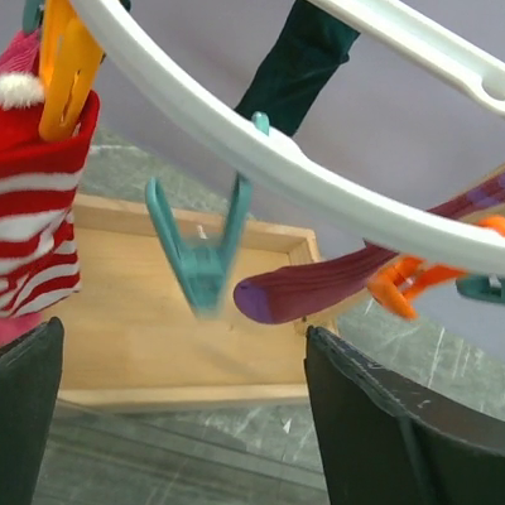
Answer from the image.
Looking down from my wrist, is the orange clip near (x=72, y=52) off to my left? yes
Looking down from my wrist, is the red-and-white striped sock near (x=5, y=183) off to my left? yes
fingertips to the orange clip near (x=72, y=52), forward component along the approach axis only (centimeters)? around 8.6 cm
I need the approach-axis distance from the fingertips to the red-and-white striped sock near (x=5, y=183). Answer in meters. around 0.070 m
